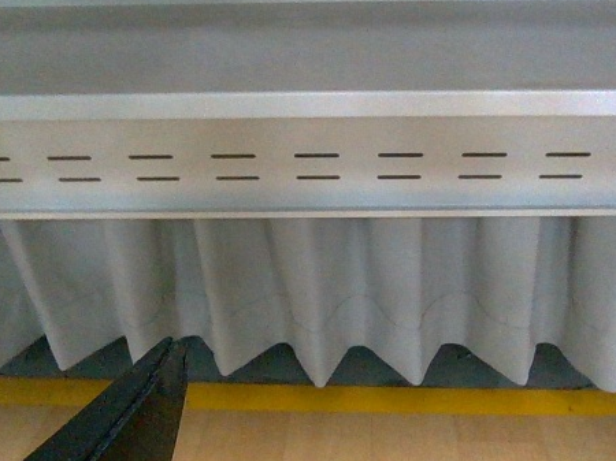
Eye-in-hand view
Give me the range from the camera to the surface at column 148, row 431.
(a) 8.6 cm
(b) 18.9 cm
(a) 8.6 cm
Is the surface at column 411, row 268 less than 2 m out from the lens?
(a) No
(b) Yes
(b) Yes
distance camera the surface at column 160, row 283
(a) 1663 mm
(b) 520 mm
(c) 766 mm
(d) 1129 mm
(c) 766 mm
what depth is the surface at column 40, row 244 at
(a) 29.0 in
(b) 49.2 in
(a) 29.0 in
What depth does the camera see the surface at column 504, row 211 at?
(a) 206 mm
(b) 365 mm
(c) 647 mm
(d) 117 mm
(c) 647 mm
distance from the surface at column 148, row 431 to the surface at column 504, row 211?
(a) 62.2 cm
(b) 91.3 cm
(a) 62.2 cm
